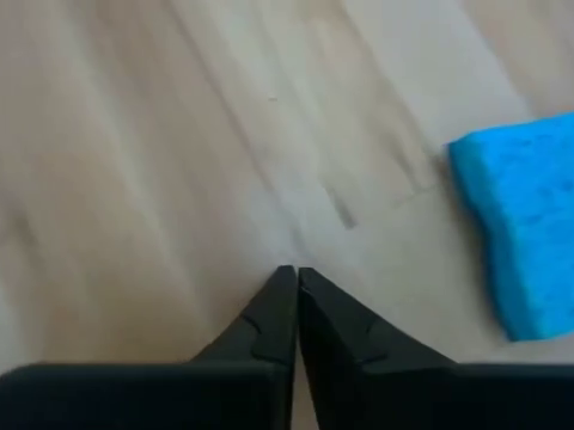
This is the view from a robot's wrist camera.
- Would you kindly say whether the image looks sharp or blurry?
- It looks blurry.
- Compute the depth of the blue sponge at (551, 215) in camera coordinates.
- about 9.4 cm
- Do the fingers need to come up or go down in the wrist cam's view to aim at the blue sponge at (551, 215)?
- up
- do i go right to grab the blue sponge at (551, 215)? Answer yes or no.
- yes
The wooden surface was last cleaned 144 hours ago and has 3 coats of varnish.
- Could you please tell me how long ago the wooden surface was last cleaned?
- The wooden surface was last cleaned 144 hours ago.
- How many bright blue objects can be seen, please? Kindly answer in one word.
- One
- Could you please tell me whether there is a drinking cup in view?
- No, there isn't.
